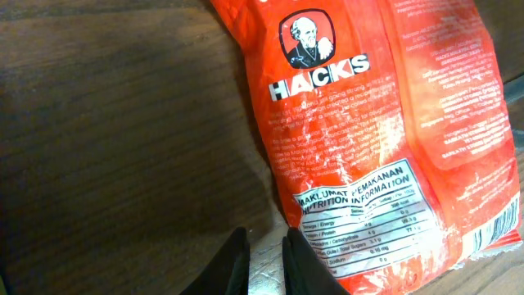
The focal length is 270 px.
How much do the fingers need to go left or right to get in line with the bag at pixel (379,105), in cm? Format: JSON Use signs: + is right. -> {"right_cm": 4.0}
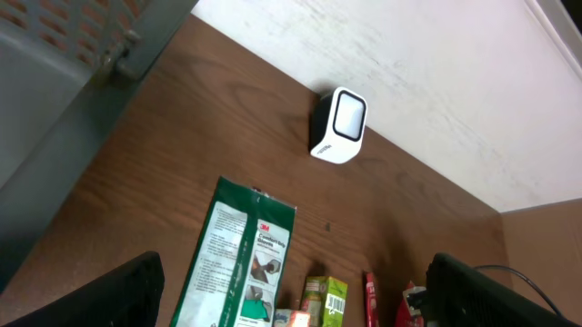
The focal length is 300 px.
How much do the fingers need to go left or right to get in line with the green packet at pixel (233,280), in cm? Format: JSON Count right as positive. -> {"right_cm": -7.9}
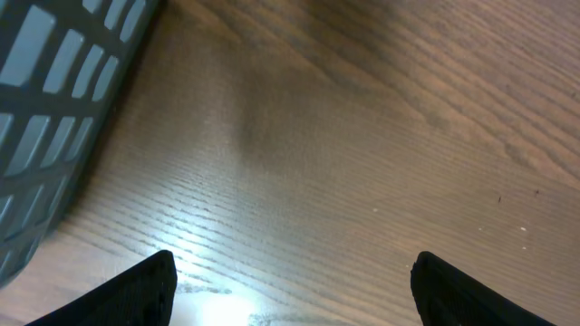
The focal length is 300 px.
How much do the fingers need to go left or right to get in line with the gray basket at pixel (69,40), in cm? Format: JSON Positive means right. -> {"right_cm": -8.6}
